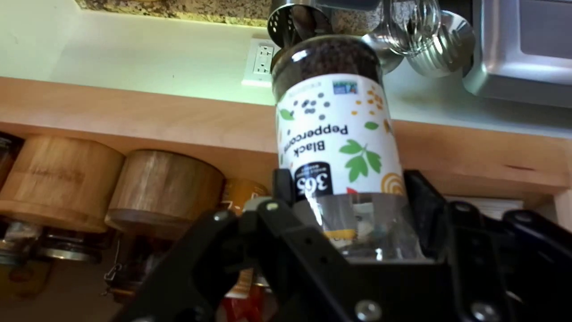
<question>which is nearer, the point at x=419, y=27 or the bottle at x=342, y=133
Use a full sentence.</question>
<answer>Comparing the point at x=419, y=27 and the bottle at x=342, y=133, the smaller distance from the camera belongs to the bottle at x=342, y=133.</answer>
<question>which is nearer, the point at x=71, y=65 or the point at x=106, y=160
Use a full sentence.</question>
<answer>Comparing the point at x=71, y=65 and the point at x=106, y=160, the smaller distance from the camera belongs to the point at x=106, y=160.</answer>
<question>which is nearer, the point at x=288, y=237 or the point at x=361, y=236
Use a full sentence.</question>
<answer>Comparing the point at x=288, y=237 and the point at x=361, y=236, the smaller distance from the camera belongs to the point at x=288, y=237.</answer>
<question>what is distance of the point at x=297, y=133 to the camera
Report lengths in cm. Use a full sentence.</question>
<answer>The distance from the camera to the point at x=297, y=133 is 15.8 cm.</answer>
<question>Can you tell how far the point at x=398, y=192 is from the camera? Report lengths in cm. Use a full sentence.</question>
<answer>From the lens, the point at x=398, y=192 is about 14.7 cm away.</answer>
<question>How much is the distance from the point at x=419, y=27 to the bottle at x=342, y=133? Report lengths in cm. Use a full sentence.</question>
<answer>The point at x=419, y=27 and the bottle at x=342, y=133 are 43.6 cm apart.</answer>
